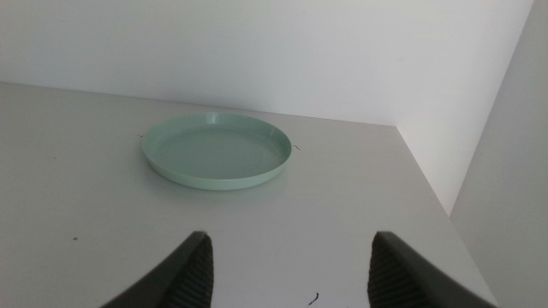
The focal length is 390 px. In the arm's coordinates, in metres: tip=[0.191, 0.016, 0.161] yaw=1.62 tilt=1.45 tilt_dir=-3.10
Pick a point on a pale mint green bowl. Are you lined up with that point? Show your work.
Pale mint green bowl: at (217, 151)
Spot straight below the gripper: below the picture
Gap right in the picture ≈ -0.067 m
Gap up in the picture ≈ 0.356 m
Picture right, in the arm's axes = (cos(yaw), sin(yaw)) = (cos(1.62), sin(1.62)) = (-0.049, 0.999)
Picture up, in the arm's axes = (-sin(yaw), cos(yaw)) = (-0.999, -0.049)
Move = gap right * picture right + gap up * picture up = -0.067 * (-0.049, 0.999) + 0.356 * (-0.999, -0.049) = (-0.352, -0.084) m
New position = tip + move = (0.191, 0.016) + (-0.352, -0.084) = (-0.161, -0.068) m
Distance to move = sqrt((-0.352)^2 + (-0.084)^2) = 0.362 m
Lined up (within 0.02 m)? 0.362 >= 0.02, so no
